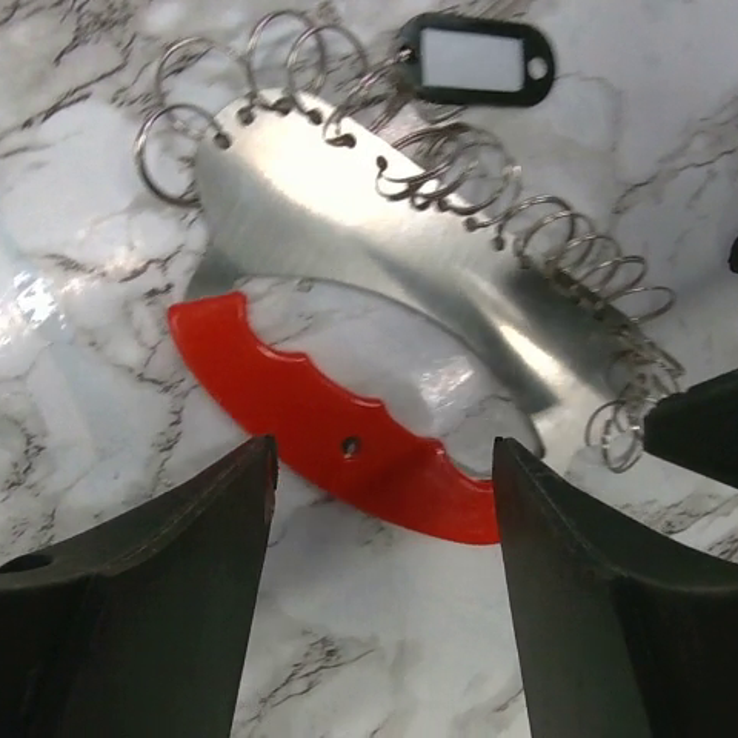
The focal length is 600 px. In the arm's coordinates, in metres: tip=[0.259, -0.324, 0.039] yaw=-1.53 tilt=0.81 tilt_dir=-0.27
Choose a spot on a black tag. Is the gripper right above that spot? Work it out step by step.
Black tag: pixel (457, 60)
Where the gripper would land: (361, 434)
Offset right in the picture ≈ 0.028 m
Offset up in the picture ≈ 0.103 m
Picture right, in the arm's axes = (cos(yaw), sin(yaw)) = (cos(-1.53), sin(-1.53)) = (0.041, -0.999)
Picture up, in the arm's axes = (-sin(yaw), cos(yaw)) = (0.999, 0.041)
Move = offset right × picture right + offset up × picture up = 0.028 × (0.041, -0.999) + 0.103 × (0.999, 0.041) = (0.104, -0.024) m
Target = tip + move = (0.259, -0.324) + (0.104, -0.024) = (0.363, -0.348) m
Distance to move = √(0.104² + (-0.024)²) = 0.107 m
Lined up (within 0.02 m)? 0.107 ≥ 0.02, so no
